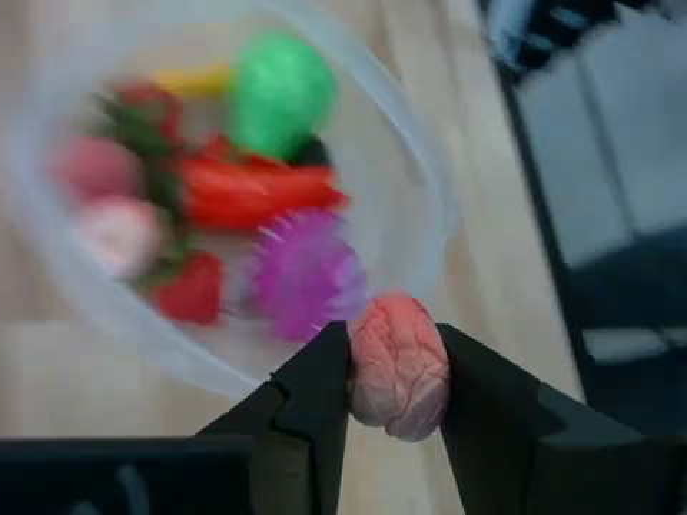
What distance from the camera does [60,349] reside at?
0.144 meters

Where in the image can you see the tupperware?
(218, 371)

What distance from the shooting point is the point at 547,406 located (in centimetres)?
6.5

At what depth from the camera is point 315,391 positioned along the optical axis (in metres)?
0.071

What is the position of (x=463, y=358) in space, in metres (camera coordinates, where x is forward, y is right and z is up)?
(0.084, 0.022, -0.018)

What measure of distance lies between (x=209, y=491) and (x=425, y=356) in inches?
2.28

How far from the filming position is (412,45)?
0.946ft

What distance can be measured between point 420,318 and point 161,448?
0.229 feet

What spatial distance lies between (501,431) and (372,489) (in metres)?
0.134

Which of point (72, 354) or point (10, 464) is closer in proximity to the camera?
point (10, 464)

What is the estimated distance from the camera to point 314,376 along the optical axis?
7.6 cm

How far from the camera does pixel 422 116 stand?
0.277 meters

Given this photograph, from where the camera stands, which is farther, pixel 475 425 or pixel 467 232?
pixel 467 232

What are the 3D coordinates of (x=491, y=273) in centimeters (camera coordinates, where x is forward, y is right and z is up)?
(25.1, 8.1, -0.9)

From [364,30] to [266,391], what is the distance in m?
0.260

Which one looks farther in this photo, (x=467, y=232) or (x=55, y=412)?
(x=467, y=232)

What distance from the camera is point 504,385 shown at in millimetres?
72

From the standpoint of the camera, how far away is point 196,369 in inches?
6.40
